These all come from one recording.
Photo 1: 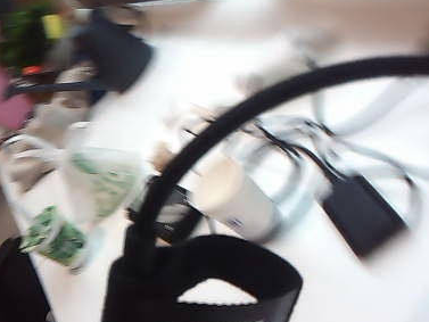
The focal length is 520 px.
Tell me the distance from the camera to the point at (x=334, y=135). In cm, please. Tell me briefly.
Close to 64.7 cm.
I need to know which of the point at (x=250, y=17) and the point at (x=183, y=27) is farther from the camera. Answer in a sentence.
The point at (x=183, y=27) is the more distant one.
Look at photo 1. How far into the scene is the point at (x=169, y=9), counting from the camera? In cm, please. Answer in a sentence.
It's roughly 141.9 cm from the lens.
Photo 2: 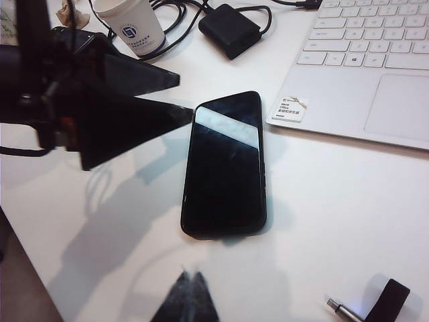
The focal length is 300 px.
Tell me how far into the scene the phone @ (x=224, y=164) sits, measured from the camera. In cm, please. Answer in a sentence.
Its depth is about 30.1 cm.
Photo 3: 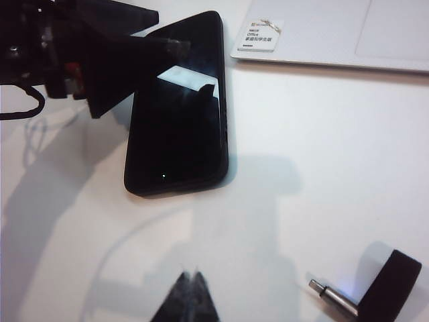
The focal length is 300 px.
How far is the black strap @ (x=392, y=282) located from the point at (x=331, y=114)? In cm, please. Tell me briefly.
Straight line: 10.2 cm.
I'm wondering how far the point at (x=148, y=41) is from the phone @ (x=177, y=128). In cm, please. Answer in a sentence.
My estimate is 6.3 cm.
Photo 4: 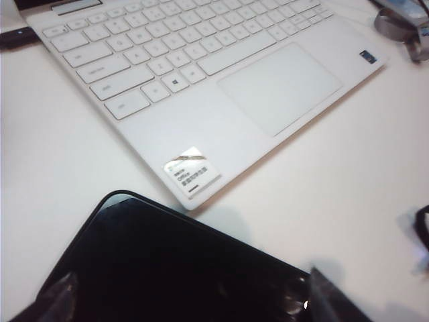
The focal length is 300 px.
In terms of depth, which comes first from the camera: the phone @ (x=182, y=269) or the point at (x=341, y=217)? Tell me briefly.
The phone @ (x=182, y=269), I think.
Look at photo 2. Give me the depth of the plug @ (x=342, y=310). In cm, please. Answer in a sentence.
The plug @ (x=342, y=310) sits about 20.5 cm away.
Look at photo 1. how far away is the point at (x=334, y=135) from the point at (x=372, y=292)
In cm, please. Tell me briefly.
Best guess: 21.7 cm.
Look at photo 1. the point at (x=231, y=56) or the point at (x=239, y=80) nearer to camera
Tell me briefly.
The point at (x=239, y=80), by the look of it.
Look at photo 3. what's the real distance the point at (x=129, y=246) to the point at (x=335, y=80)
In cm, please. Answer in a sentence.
I get 18.1 cm.
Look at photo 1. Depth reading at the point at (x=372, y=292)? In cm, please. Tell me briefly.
Depth: 49.1 cm.
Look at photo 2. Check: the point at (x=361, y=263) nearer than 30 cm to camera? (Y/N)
Y
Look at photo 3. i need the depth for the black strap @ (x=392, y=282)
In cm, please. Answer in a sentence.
I'd say 14.1 cm.
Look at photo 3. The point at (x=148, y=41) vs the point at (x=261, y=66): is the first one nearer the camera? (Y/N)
Y
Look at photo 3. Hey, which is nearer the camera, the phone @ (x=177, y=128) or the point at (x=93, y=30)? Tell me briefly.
the point at (x=93, y=30)
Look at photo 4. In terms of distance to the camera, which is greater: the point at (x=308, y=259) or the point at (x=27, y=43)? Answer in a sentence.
The point at (x=27, y=43) is the farther one.
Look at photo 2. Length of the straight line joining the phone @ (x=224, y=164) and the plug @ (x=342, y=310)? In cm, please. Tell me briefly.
Approximately 15.6 cm.
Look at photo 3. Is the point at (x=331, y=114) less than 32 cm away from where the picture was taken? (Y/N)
Y
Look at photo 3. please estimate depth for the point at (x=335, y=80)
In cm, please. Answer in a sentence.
I'd say 20.4 cm.
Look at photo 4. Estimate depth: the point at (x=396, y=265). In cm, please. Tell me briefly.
About 22.1 cm from the camera.
